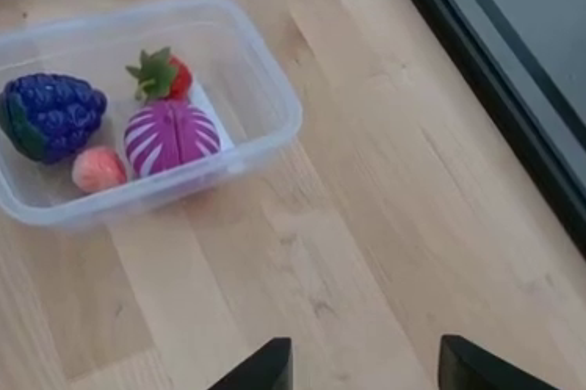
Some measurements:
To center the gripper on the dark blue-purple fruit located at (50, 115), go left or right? left
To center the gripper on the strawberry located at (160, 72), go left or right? left
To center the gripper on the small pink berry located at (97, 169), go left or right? left
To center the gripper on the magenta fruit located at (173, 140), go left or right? left
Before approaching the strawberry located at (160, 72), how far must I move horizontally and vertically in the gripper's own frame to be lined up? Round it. left by 11 cm; up by 6 cm
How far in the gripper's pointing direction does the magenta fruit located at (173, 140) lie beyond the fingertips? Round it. roughly 20 cm
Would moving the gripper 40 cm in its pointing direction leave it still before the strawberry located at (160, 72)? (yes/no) no
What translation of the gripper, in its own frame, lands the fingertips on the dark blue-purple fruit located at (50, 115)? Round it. left by 16 cm; up by 4 cm; forward by 19 cm
